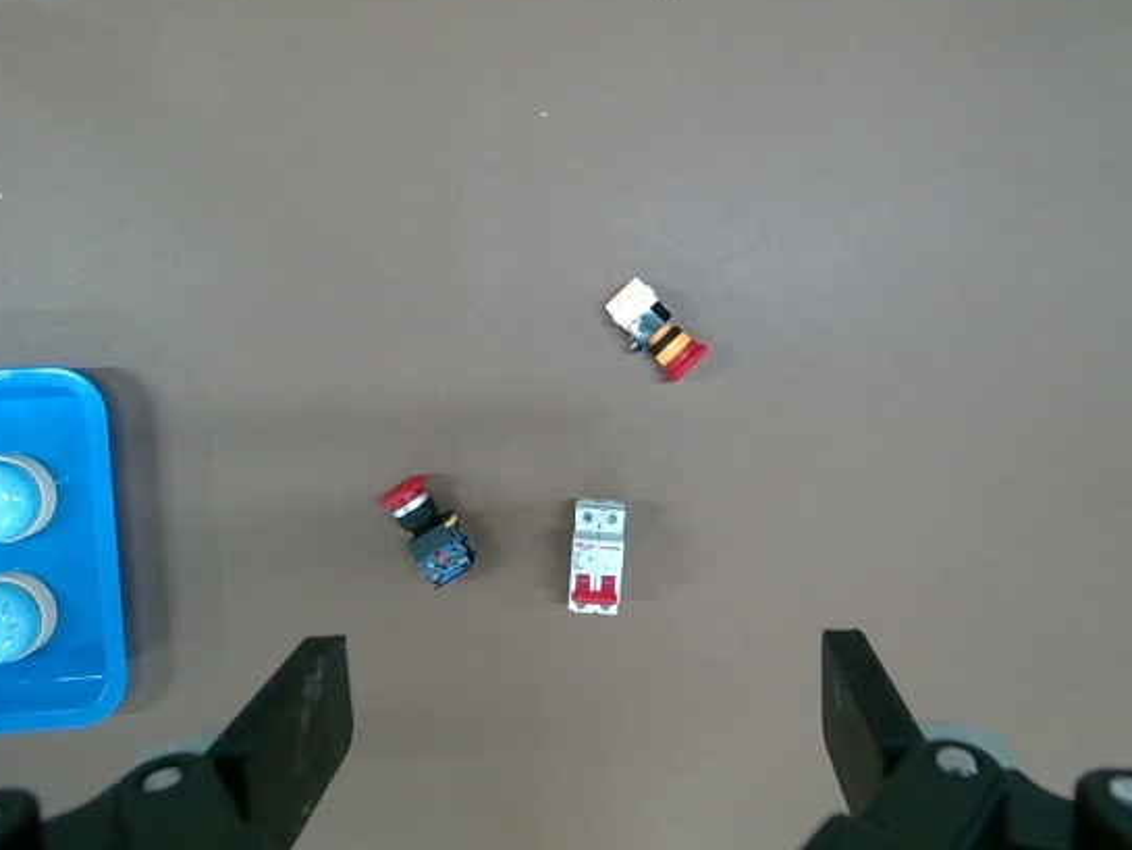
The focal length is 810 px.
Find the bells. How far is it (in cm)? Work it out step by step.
Position in the image: (3, 499)
Edges: (13, 458), (13, 541)
Size in the image = 541 - 458 = 83 px
Actual size ≈ 5.8 cm
Distance = focal length * actual size / size in the image = 810 * 5.8 / 83 = 56.6 cm
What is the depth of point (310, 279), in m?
0.596
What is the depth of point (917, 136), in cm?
60.7
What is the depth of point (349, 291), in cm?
59.8
